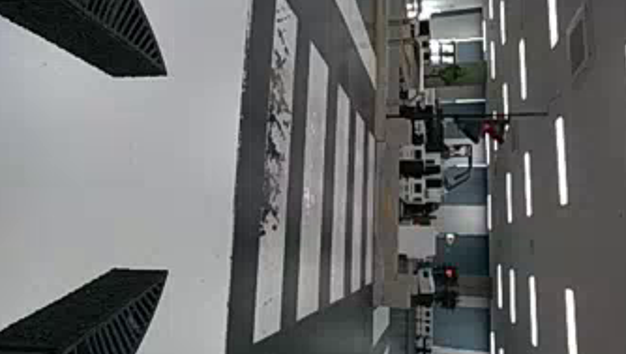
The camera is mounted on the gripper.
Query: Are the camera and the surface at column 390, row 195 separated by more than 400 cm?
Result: Yes
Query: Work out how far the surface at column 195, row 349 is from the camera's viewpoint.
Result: About 50.2 cm
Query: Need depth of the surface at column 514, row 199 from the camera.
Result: About 930.1 cm
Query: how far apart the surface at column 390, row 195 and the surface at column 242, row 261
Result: About 549.7 cm
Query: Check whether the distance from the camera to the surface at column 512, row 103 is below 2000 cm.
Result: Yes
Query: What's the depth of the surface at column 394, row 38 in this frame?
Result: About 706.9 cm
